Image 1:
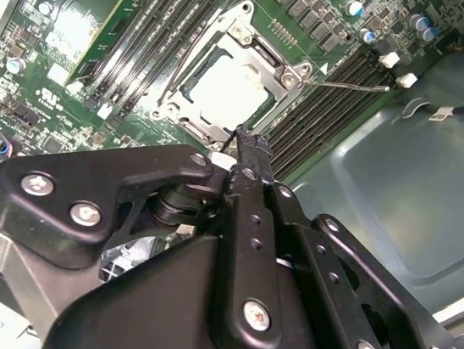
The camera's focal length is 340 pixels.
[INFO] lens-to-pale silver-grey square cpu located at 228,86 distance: 22.4 cm.
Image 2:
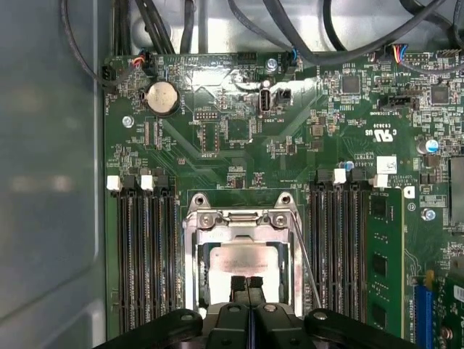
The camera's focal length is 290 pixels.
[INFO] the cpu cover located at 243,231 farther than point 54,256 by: 4.0 cm.
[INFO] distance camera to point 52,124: 13.9 cm.
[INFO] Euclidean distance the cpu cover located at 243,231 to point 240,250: 1.1 cm.
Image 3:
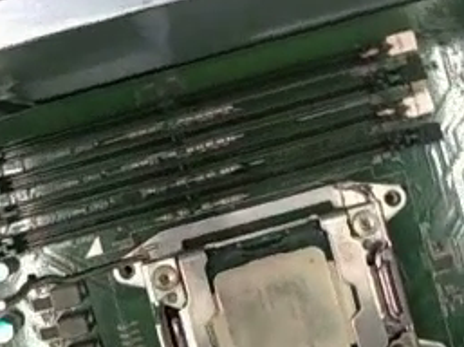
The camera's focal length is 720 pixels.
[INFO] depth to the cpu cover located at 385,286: 24.5 cm.
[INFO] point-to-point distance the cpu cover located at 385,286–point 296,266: 3.1 cm.
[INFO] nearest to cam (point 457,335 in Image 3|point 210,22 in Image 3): Point 210,22 in Image 3.
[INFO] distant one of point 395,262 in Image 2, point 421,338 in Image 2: Point 421,338 in Image 2.
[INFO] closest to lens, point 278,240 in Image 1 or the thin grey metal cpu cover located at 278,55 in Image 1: Point 278,240 in Image 1.
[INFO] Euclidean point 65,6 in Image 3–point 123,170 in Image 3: 14.9 cm.
